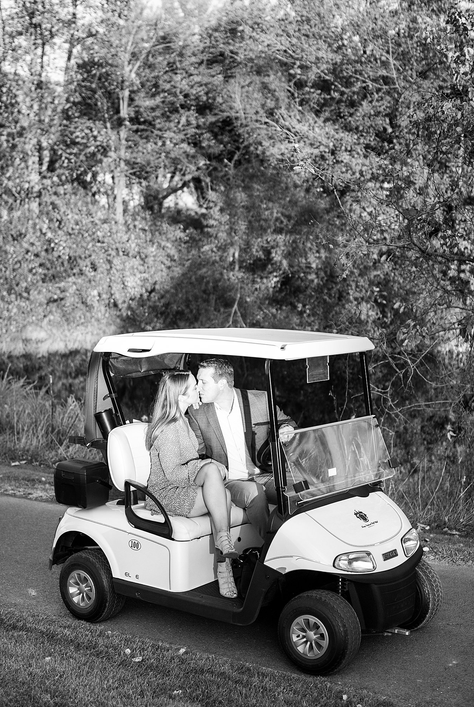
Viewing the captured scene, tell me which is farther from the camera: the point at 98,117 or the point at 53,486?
the point at 98,117

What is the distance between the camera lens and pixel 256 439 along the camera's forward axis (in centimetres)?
496

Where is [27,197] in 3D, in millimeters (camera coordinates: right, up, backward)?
(-3673, 2730, -14619)

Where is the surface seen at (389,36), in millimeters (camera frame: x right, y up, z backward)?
(1914, 3988, -10436)

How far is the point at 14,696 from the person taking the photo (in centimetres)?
385

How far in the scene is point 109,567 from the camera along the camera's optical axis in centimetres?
457

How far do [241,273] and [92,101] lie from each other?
4645 mm

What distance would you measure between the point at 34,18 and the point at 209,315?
238 inches

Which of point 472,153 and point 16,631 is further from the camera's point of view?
point 472,153

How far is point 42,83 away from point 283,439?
40.0 feet

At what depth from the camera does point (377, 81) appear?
11200 millimetres

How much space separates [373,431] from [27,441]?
5.91 metres

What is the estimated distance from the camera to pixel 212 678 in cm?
398

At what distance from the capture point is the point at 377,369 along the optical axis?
9594mm

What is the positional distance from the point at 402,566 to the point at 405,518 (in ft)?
1.21

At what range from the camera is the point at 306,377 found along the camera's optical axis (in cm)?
419

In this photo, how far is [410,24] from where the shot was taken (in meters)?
10.1

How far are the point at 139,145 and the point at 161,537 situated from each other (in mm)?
11764

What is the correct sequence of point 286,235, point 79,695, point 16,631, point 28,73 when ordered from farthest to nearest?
point 28,73, point 286,235, point 16,631, point 79,695

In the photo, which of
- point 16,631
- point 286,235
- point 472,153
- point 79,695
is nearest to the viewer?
point 79,695

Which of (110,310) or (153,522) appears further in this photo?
(110,310)

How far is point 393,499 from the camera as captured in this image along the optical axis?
24.2 feet

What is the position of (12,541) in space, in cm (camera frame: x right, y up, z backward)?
(-165, -138, -618)
